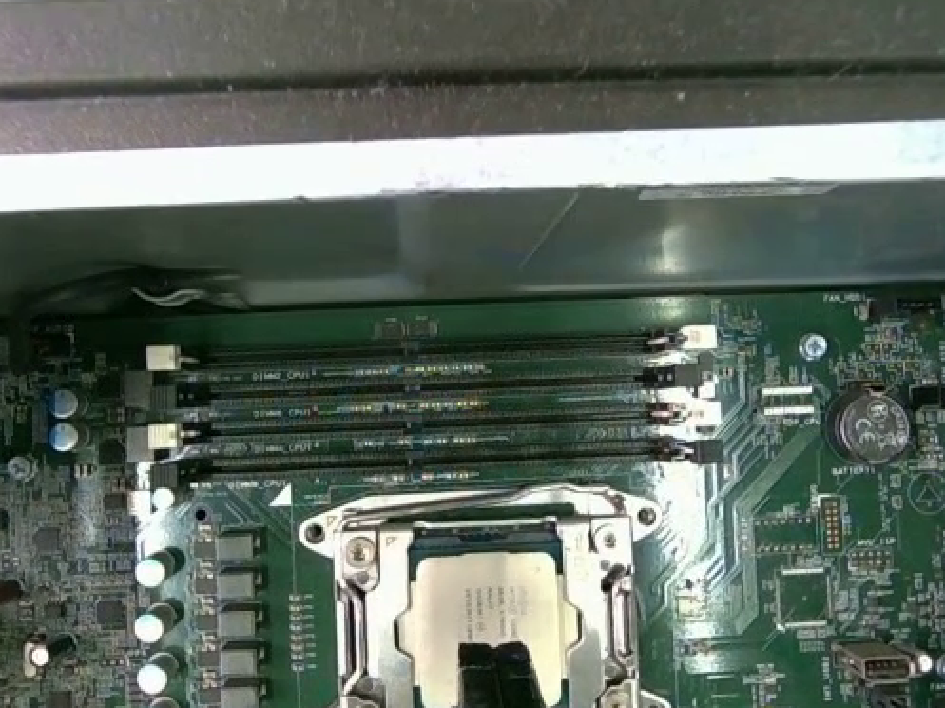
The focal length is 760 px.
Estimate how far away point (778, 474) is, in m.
0.22
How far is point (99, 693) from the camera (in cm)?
20.9
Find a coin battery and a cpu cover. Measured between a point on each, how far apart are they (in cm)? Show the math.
Coin battery: at (869, 423), depth ≈ 21.3 cm
Cpu cover: at (352, 608), depth ≈ 20.7 cm
Gap across the image ≈ 15.5 cm
Depth gap = 21.3 - 20.7 = 0.6 cm
Straight-line distance = sqrt(gap across the image^2 + depth gap^2) = sqrt(15.5^2 + 0.6^2) = 15.5 cm
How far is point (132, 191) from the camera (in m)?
0.07
